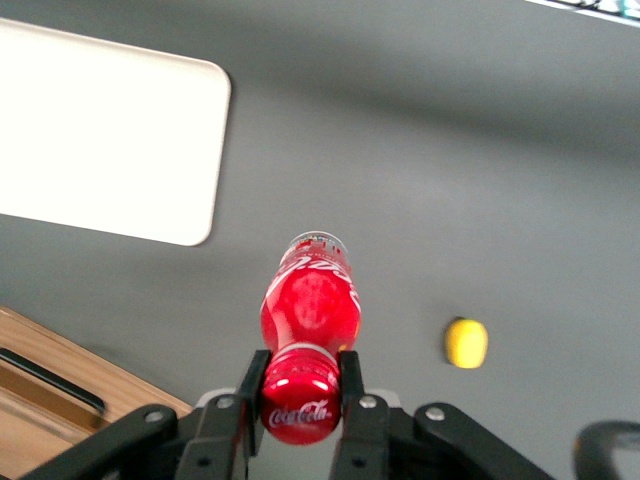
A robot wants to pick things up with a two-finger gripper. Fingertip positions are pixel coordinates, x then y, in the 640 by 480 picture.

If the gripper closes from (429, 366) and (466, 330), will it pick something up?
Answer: No

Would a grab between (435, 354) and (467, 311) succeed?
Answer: No

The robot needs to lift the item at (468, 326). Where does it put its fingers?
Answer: [[438, 342], [487, 339]]

